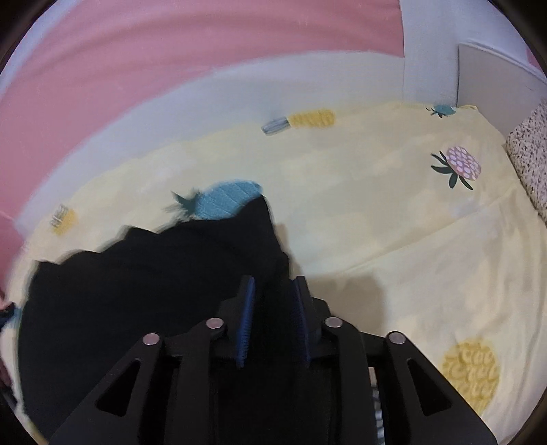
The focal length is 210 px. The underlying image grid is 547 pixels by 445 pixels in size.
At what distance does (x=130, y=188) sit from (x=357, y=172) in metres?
0.47

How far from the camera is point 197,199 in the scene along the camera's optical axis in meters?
0.34

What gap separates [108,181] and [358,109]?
0.70 meters

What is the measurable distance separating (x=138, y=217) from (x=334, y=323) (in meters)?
0.38

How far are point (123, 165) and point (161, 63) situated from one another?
0.29 meters

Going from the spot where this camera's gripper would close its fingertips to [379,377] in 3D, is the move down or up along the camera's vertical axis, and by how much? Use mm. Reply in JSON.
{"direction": "down", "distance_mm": 21}

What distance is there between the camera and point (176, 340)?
0.07 meters

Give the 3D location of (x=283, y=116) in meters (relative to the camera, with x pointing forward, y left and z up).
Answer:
(0.472, -0.029, 0.282)

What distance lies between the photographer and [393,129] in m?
0.39

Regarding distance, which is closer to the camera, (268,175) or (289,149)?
(268,175)

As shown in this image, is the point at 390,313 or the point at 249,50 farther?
the point at 249,50

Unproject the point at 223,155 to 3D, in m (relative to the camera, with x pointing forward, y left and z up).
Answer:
(0.407, 0.099, 0.153)

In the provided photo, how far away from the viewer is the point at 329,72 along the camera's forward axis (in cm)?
41.0

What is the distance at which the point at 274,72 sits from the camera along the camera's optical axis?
0.40m

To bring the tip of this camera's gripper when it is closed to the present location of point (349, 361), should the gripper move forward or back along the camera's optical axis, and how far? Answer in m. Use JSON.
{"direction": "back", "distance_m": 0.073}

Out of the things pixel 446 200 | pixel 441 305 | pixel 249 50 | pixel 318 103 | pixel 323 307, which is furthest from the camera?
pixel 318 103

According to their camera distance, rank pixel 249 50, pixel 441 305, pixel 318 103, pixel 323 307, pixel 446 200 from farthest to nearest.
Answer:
pixel 318 103 > pixel 249 50 > pixel 446 200 > pixel 441 305 > pixel 323 307

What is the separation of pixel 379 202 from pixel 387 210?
17 mm

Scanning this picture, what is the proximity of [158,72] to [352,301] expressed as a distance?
22.60 inches

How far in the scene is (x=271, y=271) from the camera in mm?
206

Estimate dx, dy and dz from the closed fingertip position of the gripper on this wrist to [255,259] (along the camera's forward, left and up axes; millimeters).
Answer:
(84, 18, 6)

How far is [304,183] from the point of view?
31.8 cm

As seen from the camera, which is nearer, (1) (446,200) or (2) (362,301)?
(2) (362,301)

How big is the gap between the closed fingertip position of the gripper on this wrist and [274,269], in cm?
8.0

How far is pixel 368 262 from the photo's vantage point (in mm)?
215

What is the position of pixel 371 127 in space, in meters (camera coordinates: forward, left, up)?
(0.400, -0.226, 0.231)

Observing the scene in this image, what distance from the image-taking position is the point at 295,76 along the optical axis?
412mm
